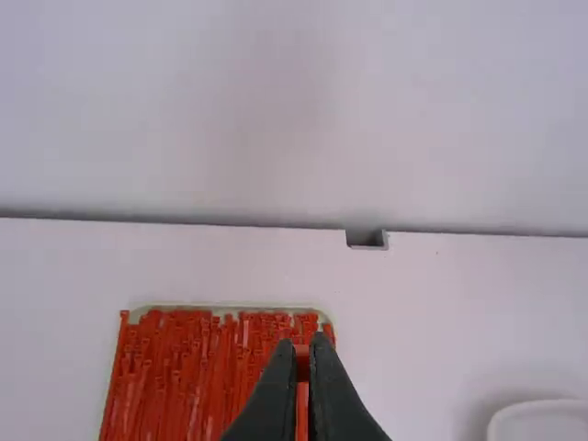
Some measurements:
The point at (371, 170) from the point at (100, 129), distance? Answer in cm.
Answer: ~31.6 centimeters
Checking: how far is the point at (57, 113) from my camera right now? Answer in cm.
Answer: ~35.5 centimeters
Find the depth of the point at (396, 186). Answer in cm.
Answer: ~49.5 centimeters
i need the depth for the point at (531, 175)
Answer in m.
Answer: ~0.487 meters
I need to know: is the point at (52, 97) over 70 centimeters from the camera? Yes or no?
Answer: No
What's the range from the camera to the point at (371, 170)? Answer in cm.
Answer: ~46.2 centimeters
